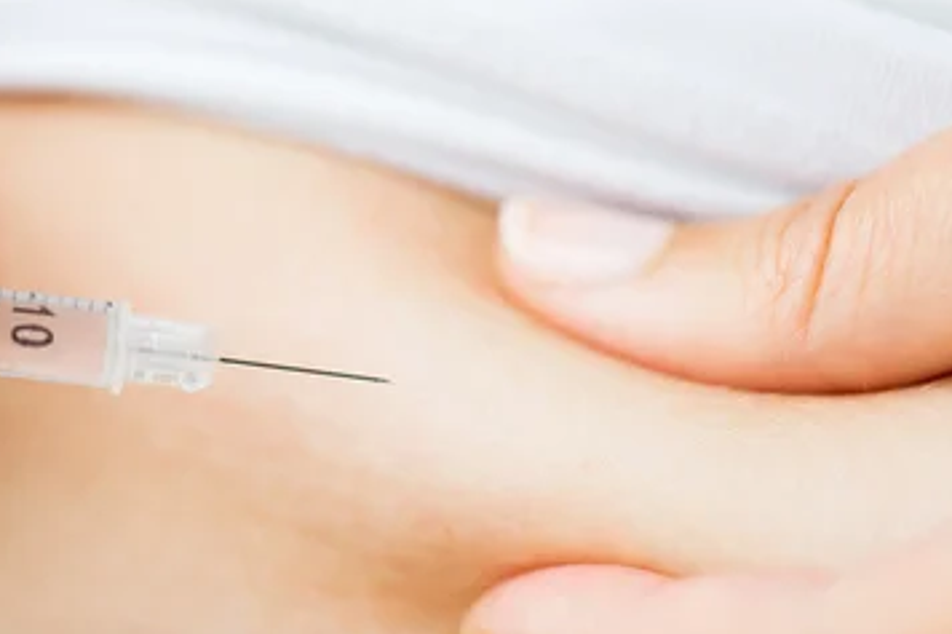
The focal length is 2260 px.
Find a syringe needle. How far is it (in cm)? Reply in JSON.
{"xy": [303, 370], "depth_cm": 16.6}
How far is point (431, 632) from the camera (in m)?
0.165
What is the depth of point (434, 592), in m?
0.164
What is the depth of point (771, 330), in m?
0.158
